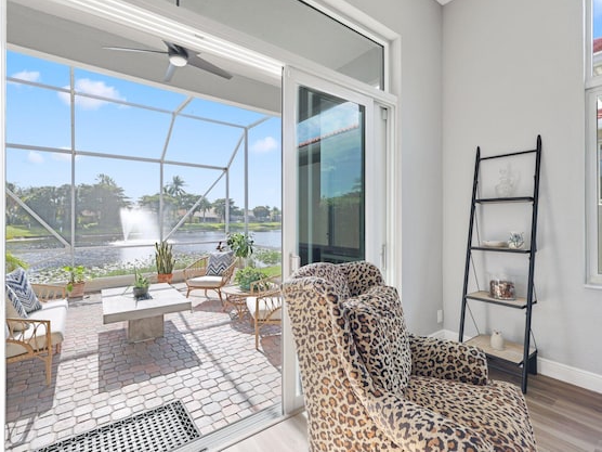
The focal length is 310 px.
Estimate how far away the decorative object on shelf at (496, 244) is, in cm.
251.4
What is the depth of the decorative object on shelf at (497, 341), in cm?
243.2
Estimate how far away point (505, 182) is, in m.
2.574
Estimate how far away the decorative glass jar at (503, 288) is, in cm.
244.1
